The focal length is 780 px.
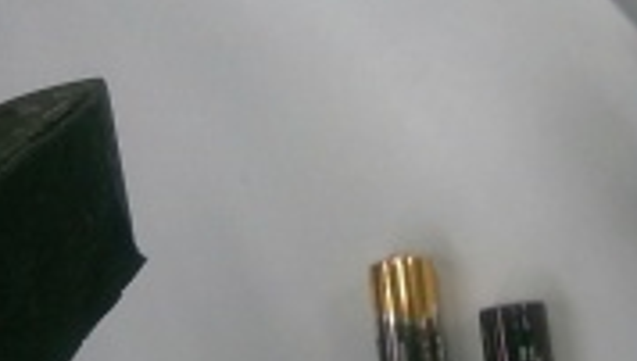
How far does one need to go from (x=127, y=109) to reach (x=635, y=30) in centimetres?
13.3

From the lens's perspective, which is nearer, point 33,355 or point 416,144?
point 33,355

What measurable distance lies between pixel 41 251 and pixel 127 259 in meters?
0.016

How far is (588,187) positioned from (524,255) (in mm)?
21

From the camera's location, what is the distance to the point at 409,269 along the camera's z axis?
0.166 meters

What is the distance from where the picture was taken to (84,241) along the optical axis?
0.276ft

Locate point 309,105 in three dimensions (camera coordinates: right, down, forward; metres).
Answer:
(-0.002, -0.019, 0.195)

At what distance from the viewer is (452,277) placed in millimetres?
174

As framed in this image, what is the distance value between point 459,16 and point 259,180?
0.064 m

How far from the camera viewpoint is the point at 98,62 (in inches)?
8.83

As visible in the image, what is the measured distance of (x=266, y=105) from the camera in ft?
0.657

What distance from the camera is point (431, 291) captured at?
0.166 metres

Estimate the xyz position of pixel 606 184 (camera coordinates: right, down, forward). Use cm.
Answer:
(6.3, 0.1, 16.2)

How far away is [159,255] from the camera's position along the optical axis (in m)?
0.205

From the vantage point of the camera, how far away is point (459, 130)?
0.585 feet

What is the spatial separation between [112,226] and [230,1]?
5.17 inches

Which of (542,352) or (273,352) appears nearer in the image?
(542,352)

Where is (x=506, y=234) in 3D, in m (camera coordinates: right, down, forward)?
(0.042, 0.012, 0.170)

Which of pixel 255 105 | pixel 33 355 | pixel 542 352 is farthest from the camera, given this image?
pixel 255 105

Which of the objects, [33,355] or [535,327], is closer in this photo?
[33,355]

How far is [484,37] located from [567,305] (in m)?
0.064

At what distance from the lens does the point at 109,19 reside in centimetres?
22.5

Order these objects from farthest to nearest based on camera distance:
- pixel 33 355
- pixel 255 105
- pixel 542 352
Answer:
pixel 255 105 → pixel 542 352 → pixel 33 355
